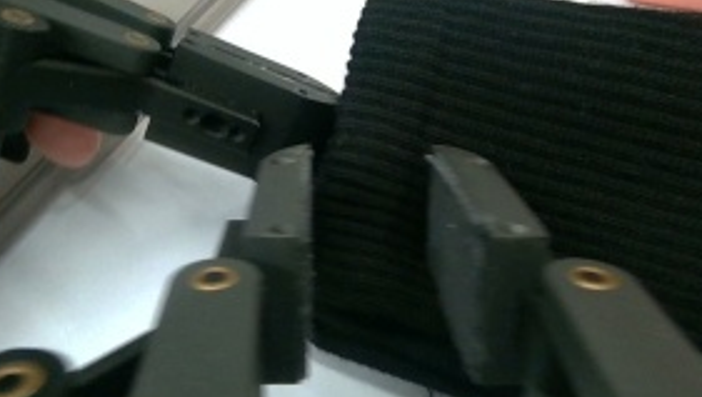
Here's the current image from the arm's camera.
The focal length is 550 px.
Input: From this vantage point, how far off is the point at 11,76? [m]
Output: around 0.087 metres
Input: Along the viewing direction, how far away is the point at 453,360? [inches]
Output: around 3.7 inches
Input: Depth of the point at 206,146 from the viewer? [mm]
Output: around 116 millimetres
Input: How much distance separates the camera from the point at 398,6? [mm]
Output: around 104 millimetres
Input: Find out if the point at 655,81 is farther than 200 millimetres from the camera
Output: no
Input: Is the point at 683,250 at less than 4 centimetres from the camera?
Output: no
